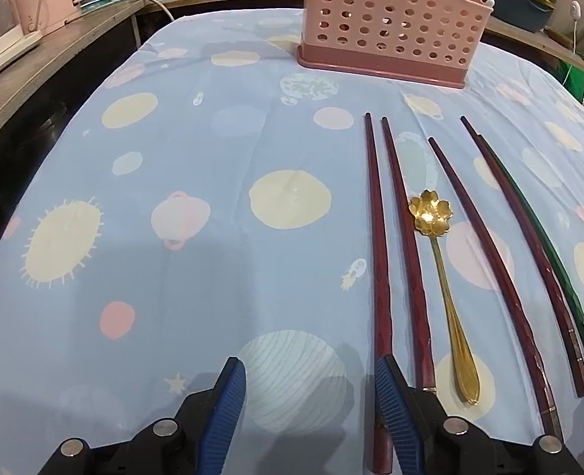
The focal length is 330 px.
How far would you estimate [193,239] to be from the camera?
17.3 cm

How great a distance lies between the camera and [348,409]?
12.3 cm

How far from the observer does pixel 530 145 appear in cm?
24.8

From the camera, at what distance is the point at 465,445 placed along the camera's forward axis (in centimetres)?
6.0

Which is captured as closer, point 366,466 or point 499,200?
point 366,466

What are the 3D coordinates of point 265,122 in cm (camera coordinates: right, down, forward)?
(-2.0, -8.6, 23.7)

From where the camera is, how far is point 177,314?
0.147 m

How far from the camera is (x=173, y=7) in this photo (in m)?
0.529

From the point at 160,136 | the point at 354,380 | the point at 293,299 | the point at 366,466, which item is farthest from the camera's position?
the point at 160,136

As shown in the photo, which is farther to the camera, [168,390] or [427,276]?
[427,276]

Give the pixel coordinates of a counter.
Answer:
(54, 49)

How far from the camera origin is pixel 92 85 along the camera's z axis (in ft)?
1.739

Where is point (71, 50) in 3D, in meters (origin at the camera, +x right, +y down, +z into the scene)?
(-0.290, -0.256, 0.317)

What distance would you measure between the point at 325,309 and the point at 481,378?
3.28 inches

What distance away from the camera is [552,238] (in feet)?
0.596

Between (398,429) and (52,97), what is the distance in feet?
2.125

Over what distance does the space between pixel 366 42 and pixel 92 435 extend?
0.360 metres

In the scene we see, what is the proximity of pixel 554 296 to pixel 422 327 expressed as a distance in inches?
3.85
